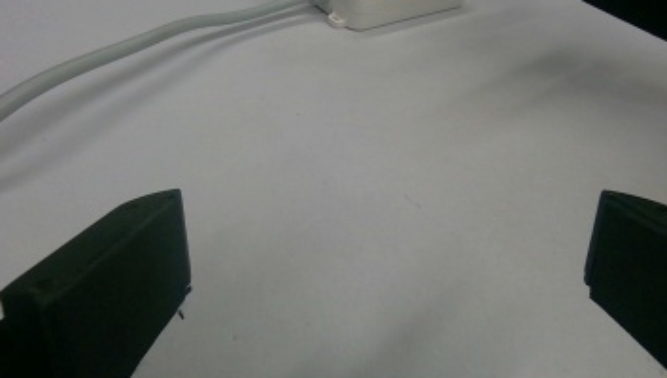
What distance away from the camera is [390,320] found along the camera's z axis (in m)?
0.163

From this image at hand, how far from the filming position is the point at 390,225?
19.4 centimetres

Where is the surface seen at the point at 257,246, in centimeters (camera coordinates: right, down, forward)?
(-3.1, 2.4, 17.3)

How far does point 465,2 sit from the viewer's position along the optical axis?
0.400 meters

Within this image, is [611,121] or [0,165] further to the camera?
[611,121]

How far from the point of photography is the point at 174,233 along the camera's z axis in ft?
0.264

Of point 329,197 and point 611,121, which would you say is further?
point 611,121

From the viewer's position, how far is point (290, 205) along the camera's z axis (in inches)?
7.48

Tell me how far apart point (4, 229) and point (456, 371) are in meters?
0.176

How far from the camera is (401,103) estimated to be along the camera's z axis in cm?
26.3

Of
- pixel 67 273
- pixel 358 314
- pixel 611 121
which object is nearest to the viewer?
pixel 67 273

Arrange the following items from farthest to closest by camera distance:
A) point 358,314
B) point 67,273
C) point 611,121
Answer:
point 611,121
point 358,314
point 67,273

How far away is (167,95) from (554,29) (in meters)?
0.382

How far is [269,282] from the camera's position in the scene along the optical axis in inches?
6.41

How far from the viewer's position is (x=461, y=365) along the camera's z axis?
0.156 metres

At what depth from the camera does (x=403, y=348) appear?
6.15 inches

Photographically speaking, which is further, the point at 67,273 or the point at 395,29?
the point at 395,29

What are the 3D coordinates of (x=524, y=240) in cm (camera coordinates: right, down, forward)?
(9.7, 2.6, 20.6)

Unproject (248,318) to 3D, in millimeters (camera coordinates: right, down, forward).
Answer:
(-31, 47, 152)

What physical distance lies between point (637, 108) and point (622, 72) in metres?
0.062

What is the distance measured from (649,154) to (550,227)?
5.57 inches

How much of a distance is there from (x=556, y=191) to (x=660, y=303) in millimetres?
191

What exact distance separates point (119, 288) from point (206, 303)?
0.088m
